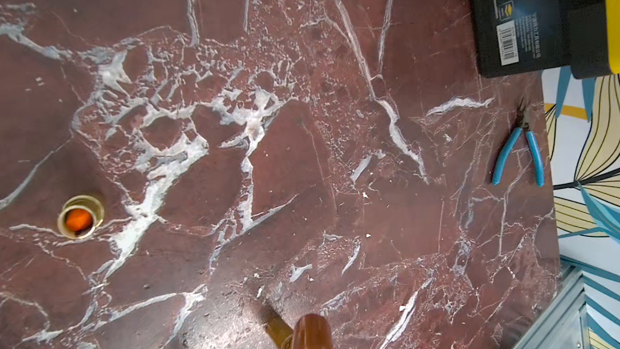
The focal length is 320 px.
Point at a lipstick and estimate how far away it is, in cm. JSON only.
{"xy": [312, 338], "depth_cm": 11.5}
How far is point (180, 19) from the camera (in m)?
0.23
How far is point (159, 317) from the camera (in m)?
0.24
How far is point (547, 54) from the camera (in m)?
0.33
